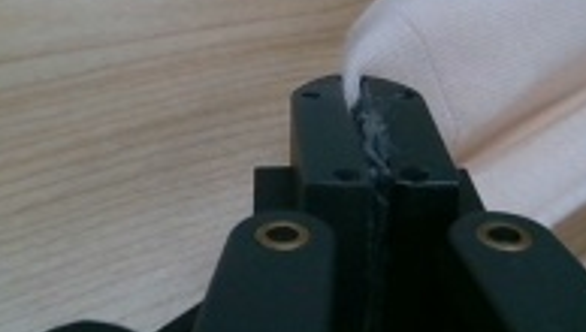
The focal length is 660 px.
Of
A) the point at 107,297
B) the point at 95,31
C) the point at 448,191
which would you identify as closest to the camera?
the point at 448,191

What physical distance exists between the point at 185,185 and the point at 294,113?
0.039m

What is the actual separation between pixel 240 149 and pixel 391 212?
2.24 inches

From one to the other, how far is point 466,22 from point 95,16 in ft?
0.260

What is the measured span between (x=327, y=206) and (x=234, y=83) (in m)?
0.066

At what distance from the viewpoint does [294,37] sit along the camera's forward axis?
0.150 metres

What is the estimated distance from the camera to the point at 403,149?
8.7 centimetres

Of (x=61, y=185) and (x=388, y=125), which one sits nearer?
(x=388, y=125)

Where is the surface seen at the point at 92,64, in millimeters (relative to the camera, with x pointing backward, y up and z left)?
(-136, 21, 42)

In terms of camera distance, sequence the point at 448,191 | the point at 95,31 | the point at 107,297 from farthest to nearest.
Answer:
the point at 95,31, the point at 107,297, the point at 448,191

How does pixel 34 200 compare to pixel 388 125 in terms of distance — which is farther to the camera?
pixel 34 200

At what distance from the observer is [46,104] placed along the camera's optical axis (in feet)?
0.427

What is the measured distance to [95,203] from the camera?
122mm

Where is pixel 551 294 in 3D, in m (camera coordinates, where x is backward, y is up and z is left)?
(-0.065, -0.012, -0.025)

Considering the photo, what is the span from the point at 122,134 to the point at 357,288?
0.220 feet

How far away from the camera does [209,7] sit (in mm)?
149

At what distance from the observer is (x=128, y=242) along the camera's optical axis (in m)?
0.120

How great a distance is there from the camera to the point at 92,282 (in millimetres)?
115

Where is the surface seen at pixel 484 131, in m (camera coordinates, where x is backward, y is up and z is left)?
(-0.123, 0.007, -0.036)

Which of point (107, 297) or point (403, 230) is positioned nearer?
point (403, 230)

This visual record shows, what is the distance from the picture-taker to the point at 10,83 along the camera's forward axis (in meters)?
0.131

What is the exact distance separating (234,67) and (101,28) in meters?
0.030

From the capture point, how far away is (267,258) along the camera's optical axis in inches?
2.77
